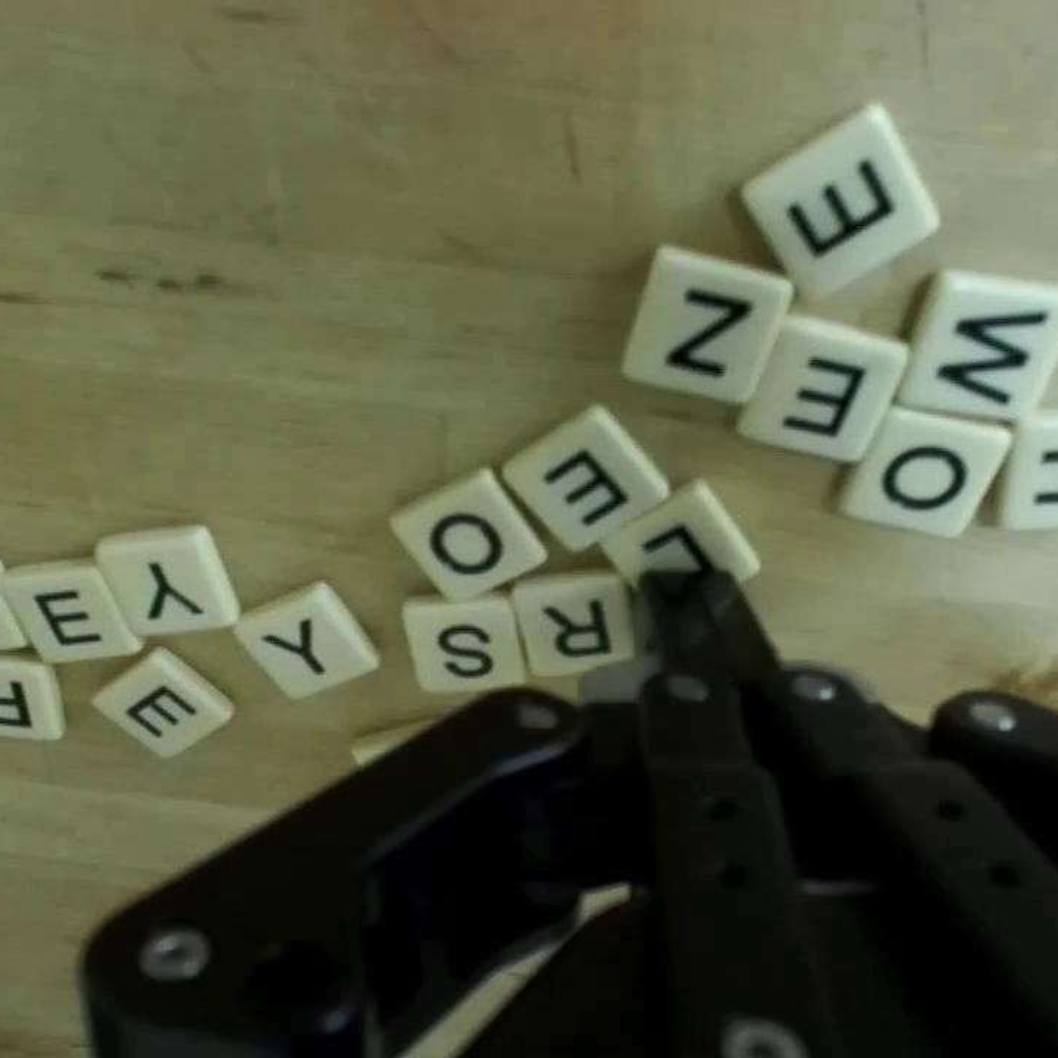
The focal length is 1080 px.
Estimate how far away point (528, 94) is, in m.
0.134
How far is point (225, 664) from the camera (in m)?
0.191
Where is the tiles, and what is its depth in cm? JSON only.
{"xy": [469, 535], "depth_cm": 16.7}
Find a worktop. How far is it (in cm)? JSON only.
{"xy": [127, 366], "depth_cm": 15.9}
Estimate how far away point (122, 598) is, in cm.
17.9
